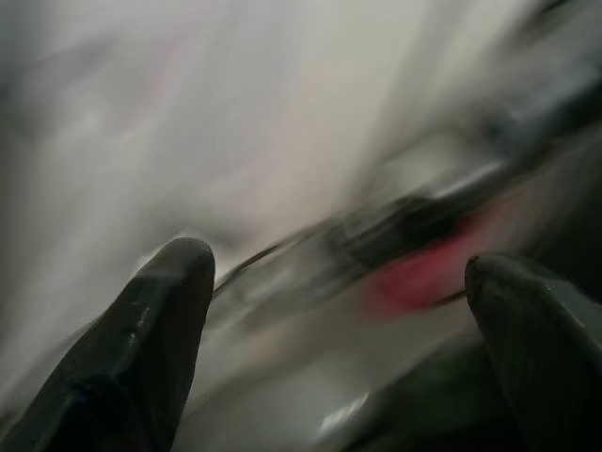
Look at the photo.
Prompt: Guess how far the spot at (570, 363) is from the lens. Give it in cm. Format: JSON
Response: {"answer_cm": 6.5}

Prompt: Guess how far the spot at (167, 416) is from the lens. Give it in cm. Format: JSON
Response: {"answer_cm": 7.2}

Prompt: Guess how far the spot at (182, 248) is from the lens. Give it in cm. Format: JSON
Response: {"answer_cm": 8.9}

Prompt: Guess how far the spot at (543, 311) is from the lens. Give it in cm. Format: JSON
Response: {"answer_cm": 7.2}

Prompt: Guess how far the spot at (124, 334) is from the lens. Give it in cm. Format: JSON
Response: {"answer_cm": 6.2}

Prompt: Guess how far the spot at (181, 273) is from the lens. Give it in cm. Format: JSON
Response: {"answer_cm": 7.8}

